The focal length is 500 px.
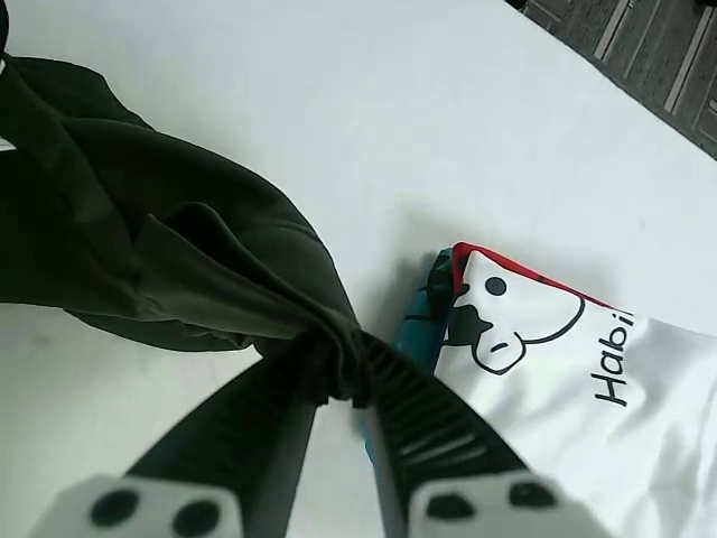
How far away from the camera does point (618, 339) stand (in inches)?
10.94

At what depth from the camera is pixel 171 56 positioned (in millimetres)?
308

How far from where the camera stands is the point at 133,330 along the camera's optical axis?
0.902ft

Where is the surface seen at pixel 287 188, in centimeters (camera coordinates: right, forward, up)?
(-5.1, 31.5, 5.0)

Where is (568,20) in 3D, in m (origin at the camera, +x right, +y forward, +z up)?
(0.495, 1.260, 0.618)

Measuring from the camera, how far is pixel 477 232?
341mm

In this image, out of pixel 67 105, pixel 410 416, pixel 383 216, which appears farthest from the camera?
pixel 383 216

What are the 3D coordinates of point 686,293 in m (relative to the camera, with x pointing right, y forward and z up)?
(0.234, 0.374, -0.017)

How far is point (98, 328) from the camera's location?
0.28 m

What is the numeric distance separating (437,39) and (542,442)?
267 mm

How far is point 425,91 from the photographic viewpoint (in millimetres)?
344

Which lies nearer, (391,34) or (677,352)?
(677,352)

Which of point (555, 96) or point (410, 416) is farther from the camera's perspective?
point (555, 96)

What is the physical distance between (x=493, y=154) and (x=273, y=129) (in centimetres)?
15.0

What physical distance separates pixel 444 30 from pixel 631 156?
166 mm

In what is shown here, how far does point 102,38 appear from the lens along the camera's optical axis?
0.984 feet

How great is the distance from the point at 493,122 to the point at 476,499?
0.32 meters

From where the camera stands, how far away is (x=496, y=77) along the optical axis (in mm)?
358

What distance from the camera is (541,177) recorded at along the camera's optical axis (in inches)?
14.06

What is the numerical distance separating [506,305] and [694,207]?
0.22 meters

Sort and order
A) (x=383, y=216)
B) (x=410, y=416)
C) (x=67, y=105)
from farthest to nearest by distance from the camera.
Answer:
(x=383, y=216), (x=67, y=105), (x=410, y=416)

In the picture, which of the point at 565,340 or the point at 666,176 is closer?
the point at 565,340

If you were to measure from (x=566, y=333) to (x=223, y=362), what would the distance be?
0.626 feet
